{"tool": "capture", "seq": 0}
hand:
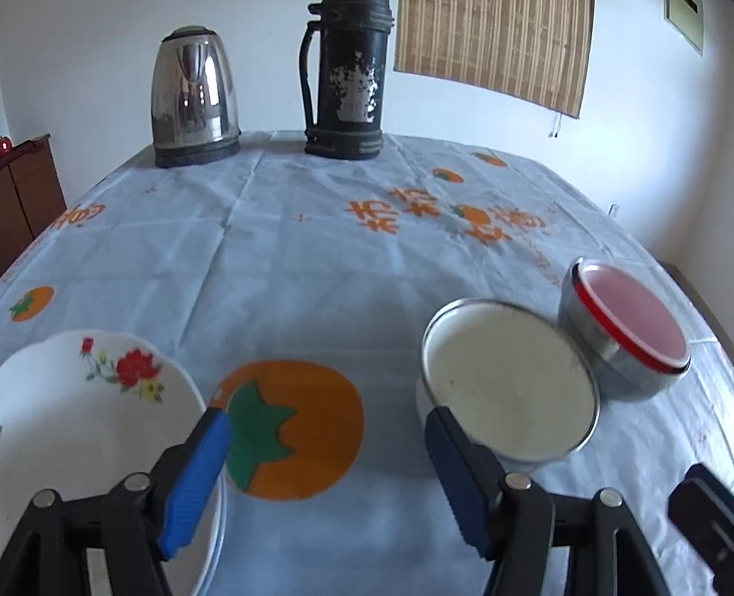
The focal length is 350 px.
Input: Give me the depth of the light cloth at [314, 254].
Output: 30.4 cm
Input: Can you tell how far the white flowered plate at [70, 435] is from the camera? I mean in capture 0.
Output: 12.8 cm
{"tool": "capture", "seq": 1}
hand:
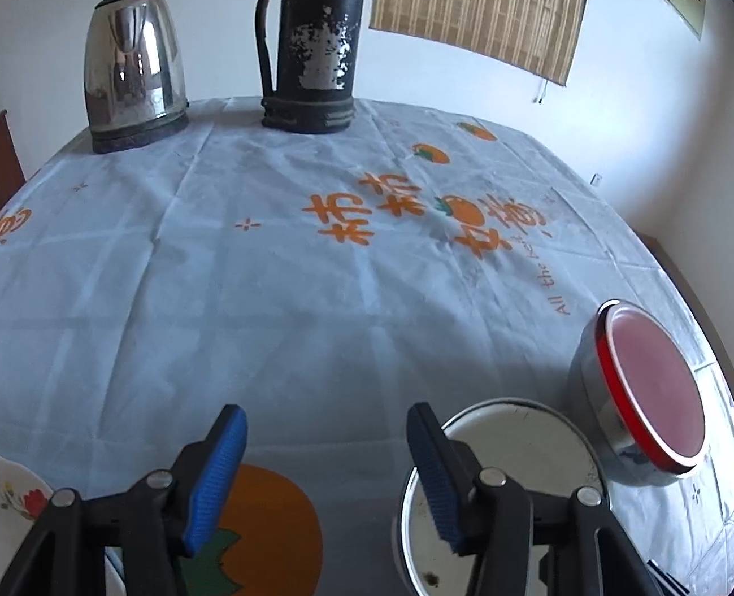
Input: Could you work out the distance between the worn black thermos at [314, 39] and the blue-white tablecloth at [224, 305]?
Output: 35.2 cm
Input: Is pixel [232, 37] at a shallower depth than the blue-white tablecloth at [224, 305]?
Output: no
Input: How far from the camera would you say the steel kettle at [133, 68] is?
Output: 30.3 cm
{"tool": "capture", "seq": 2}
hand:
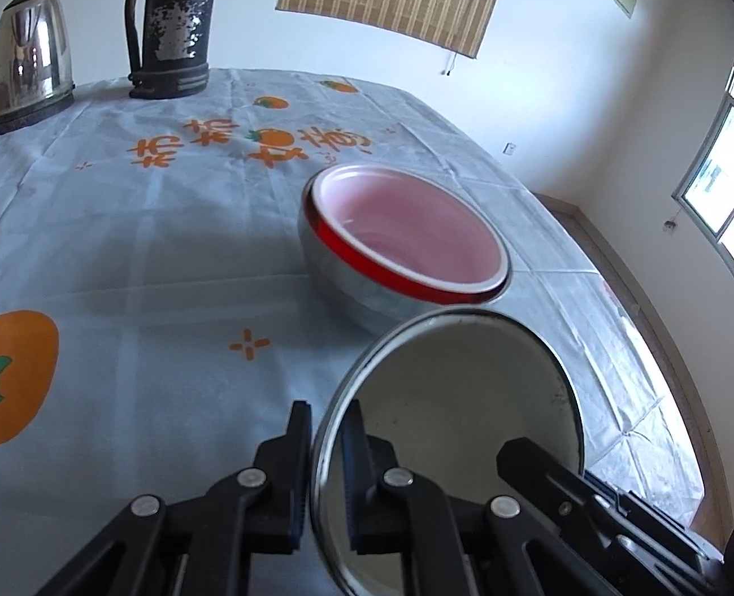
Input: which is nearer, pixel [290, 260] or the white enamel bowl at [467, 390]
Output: the white enamel bowl at [467, 390]
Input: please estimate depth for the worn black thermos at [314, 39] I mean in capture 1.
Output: 33.7 cm
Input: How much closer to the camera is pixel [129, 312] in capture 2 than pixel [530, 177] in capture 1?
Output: 31.6 cm
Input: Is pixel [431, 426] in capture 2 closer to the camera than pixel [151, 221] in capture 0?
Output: yes
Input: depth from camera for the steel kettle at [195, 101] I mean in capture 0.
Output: 44.2 cm
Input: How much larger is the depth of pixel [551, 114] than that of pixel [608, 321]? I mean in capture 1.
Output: 150.8 cm
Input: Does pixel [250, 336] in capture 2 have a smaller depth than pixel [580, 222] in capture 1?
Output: yes
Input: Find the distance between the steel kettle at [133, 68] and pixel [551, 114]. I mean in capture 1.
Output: 215.2 cm
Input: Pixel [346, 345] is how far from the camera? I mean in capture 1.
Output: 20.5 cm
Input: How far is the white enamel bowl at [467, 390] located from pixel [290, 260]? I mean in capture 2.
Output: 14.7 cm
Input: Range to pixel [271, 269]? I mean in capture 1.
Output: 23.8 cm
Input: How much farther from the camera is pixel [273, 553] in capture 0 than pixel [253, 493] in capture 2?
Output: 5.2 cm
